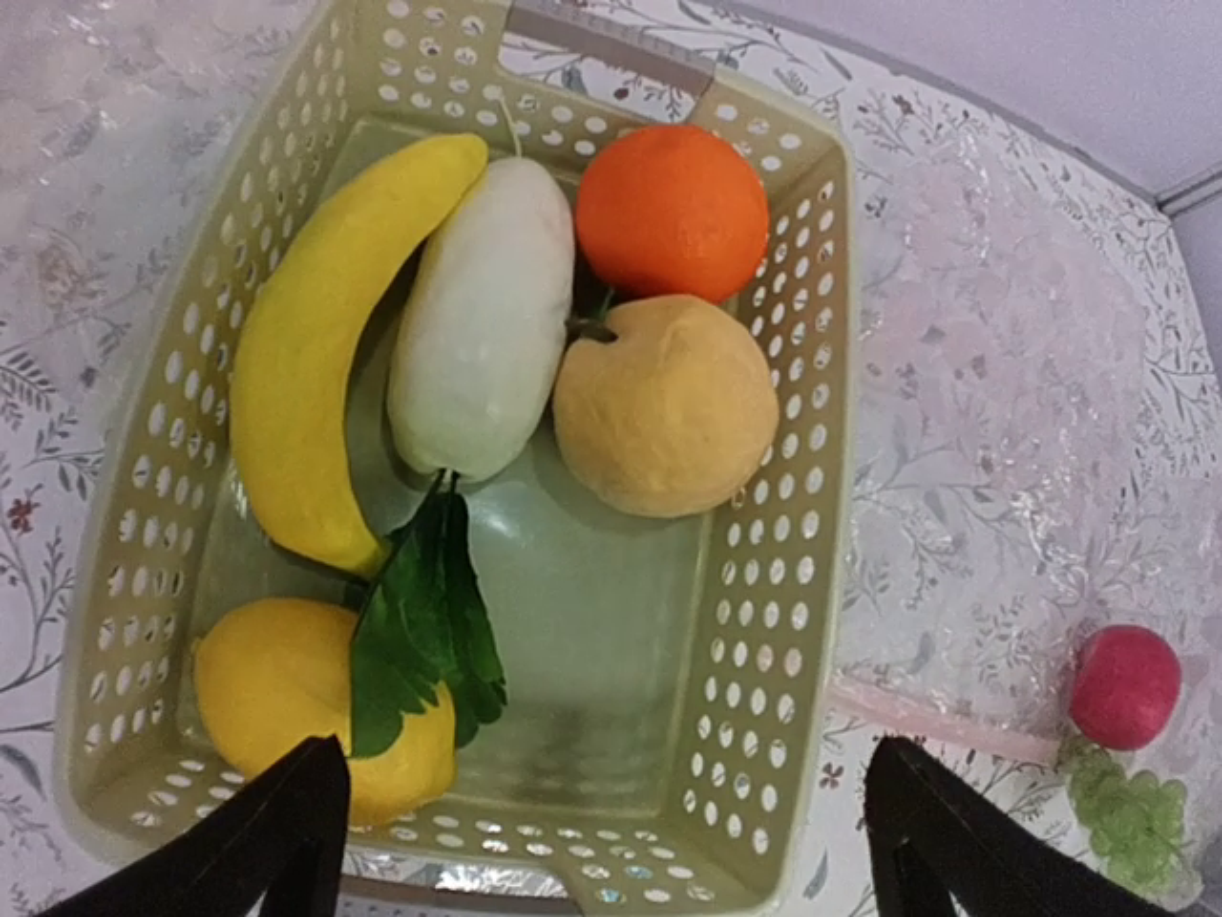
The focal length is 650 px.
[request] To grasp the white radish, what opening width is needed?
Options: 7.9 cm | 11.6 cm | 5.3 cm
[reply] 5.3 cm
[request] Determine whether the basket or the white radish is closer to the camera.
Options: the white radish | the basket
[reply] the white radish
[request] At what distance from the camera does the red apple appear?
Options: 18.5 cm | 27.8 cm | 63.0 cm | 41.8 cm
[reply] 27.8 cm
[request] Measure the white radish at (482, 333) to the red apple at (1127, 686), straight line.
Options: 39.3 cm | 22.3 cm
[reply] 39.3 cm
